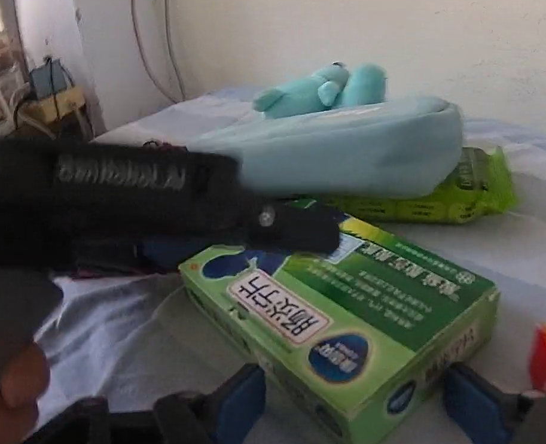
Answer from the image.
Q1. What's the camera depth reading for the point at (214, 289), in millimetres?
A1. 183 millimeters

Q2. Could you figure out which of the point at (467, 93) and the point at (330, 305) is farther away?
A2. The point at (467, 93)

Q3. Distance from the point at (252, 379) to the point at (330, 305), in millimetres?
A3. 46 millimeters

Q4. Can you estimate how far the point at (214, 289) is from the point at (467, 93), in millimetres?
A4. 350 millimeters

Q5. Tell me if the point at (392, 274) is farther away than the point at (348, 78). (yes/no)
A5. No

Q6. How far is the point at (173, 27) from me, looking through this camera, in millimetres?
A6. 705 millimeters

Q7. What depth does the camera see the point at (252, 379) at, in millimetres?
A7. 119 millimeters

